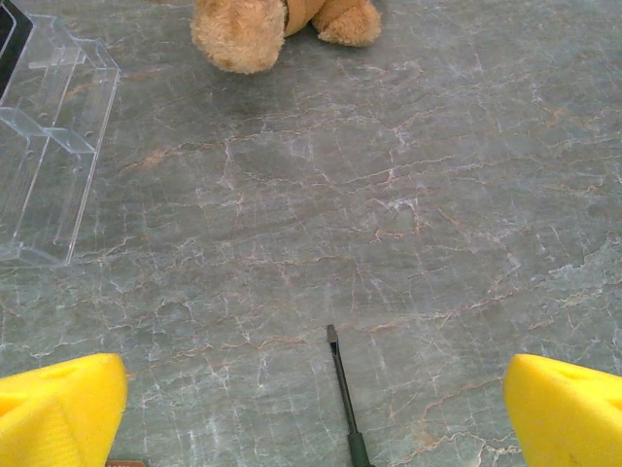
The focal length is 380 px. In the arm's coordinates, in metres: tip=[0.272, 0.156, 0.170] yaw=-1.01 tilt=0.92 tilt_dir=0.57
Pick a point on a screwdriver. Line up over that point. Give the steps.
Screwdriver: at (340, 389)
Where the gripper would land: (318, 403)
Offset right in the picture ≈ 0.014 m
Offset up in the picture ≈ 0.008 m
Picture right, in the arm's axes = (cos(yaw), sin(yaw)) = (cos(-1.01), sin(-1.01)) = (0.532, -0.847)
Picture up, in the arm's axes = (-sin(yaw), cos(yaw)) = (0.847, 0.532)
Move = offset right × picture right + offset up × picture up = 0.014 × (0.532, -0.847) + 0.008 × (0.847, 0.532) = (0.014, -0.008) m
Target = tip + move = (0.272, 0.156) + (0.014, -0.008) = (0.286, 0.148) m
Distance to move = √(0.014² + (-0.008)²) = 0.016 m
Already lined up (within 0.02 m)? 0.016 < 0.02, so yes
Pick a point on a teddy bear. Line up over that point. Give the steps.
Teddy bear: at (238, 34)
Where the gripper would land: (318, 403)
Offset right in the picture ≈ -0.050 m
Offset up in the picture ≈ 0.212 m
Picture right, in the arm's axes = (cos(yaw), sin(yaw)) = (cos(-1.01), sin(-1.01)) = (0.532, -0.847)
Picture up, in the arm's axes = (-sin(yaw), cos(yaw)) = (0.847, 0.532)
Move = offset right × picture right + offset up × picture up = -0.050 × (0.532, -0.847) + 0.212 × (0.847, 0.532) = (0.153, 0.155) m
Target = tip + move = (0.272, 0.156) + (0.153, 0.155) = (0.425, 0.311) m
Distance to move = √(0.153² + 0.155²) = 0.218 m
Already lined up (within 0.02 m)? 0.218 ≥ 0.02, so no
